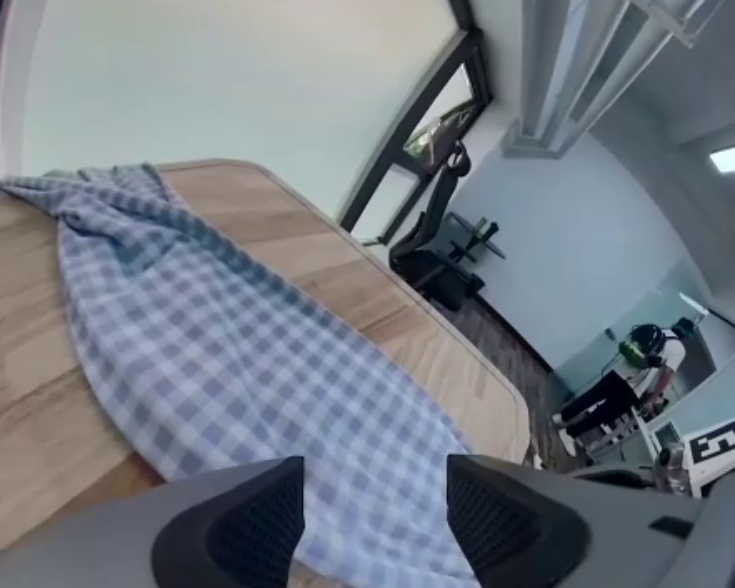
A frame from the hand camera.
In the depth comparison of pixel 509,169 and the pants at 227,362, the closer one is the pants at 227,362.
The distance between the lens and pixel 265,134 is 0.9 m.
In this image, the depth of pixel 559,234 is roughly 2.5 m.
